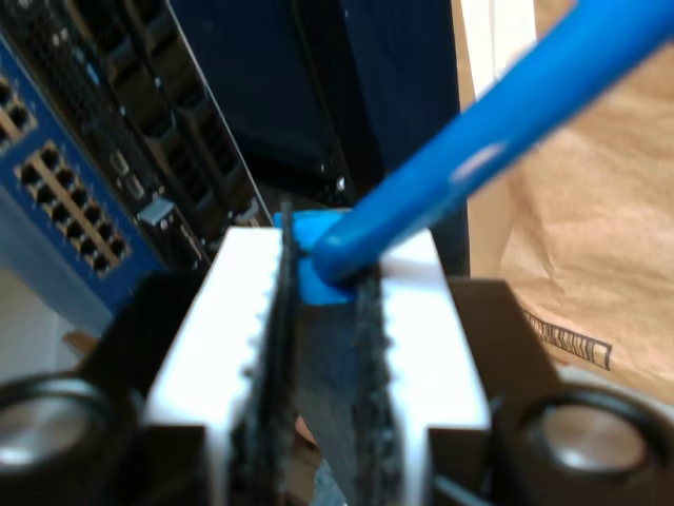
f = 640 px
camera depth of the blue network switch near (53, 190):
35.2 cm.
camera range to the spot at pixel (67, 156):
35.0 cm.
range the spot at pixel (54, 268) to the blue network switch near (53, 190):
7.2 cm.
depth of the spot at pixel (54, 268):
40.4 cm.
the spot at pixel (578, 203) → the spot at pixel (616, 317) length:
9.0 cm.
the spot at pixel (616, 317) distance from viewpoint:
43.8 cm.
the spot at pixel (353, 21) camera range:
48.5 cm.
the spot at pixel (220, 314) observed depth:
8.4 cm.
